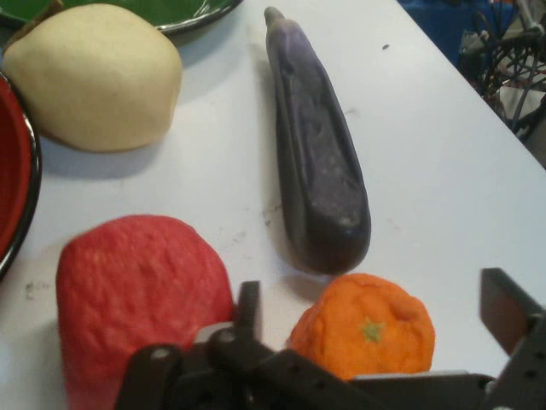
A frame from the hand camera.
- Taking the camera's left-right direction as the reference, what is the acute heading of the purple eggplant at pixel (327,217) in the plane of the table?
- 85 degrees.
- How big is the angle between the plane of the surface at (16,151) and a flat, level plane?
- 63 degrees.
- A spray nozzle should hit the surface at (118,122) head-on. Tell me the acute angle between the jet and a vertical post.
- 83 degrees.
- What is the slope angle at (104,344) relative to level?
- 24 degrees.
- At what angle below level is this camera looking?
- 51 degrees.
